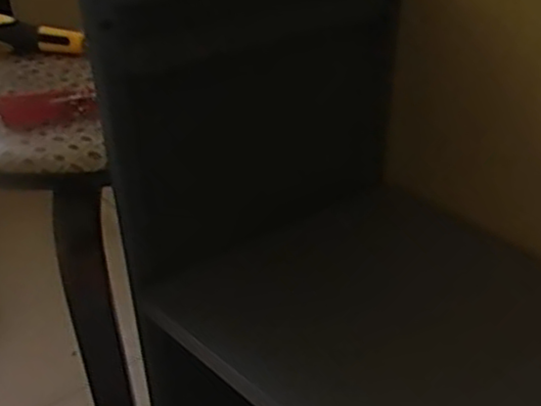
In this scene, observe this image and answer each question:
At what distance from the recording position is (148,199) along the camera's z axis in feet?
1.68

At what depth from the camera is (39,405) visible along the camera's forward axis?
2.997 feet

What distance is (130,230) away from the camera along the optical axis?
1.669 feet

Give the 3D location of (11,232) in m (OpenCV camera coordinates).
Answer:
(-0.397, 0.051, 1.123)

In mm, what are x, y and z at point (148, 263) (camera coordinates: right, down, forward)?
(-91, 47, 529)

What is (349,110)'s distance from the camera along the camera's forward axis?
590 millimetres

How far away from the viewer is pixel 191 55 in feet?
1.54

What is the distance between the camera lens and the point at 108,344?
0.57 meters

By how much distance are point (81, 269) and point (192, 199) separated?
0.10 meters

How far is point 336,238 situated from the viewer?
25.23 inches

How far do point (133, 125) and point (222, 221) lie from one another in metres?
0.13

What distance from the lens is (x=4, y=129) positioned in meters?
0.54

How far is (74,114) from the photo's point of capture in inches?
21.62

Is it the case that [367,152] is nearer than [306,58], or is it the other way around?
[306,58]

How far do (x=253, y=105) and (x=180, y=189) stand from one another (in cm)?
8.5

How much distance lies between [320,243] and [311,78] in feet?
0.54

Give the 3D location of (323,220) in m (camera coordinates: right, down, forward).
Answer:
(0.052, 0.017, 0.631)

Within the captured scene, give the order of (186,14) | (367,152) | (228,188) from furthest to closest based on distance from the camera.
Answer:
1. (367,152)
2. (228,188)
3. (186,14)

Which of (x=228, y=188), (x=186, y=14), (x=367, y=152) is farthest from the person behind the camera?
(x=367, y=152)

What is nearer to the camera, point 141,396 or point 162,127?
point 162,127

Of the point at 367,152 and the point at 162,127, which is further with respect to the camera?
the point at 367,152

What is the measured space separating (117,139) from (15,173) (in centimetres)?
8.3

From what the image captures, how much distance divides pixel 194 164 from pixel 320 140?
12.2 cm
